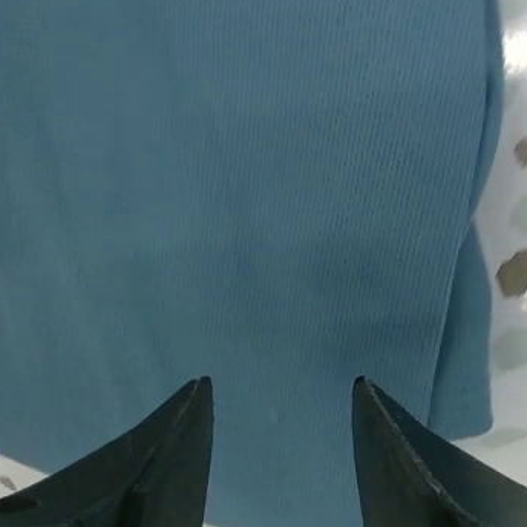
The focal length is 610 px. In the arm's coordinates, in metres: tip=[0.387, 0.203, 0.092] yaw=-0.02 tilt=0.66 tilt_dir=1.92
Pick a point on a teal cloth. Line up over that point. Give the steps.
Teal cloth: at (210, 158)
Spot straight below the gripper: (329, 330)
Gap right in the picture ≈ -0.041 m
Gap up in the picture ≈ 0.056 m
Picture right, in the arm's axes = (cos(yaw), sin(yaw)) = (cos(-0.02), sin(-0.02)) = (1.000, -0.020)
Picture up, in the arm's axes = (-sin(yaw), cos(yaw)) = (0.020, 1.000)
Move = gap right × picture right + gap up × picture up = -0.041 × (1.000, -0.020) + 0.056 × (0.020, 1.000) = (-0.040, 0.057) m
Target = tip + move = (0.387, 0.203) + (-0.040, 0.057) = (0.347, 0.260) m
Length of the move = √((-0.040)² + 0.057²) = 0.070 m
Already lined up (within 0.02 m)? 0.070 ≥ 0.02, so no
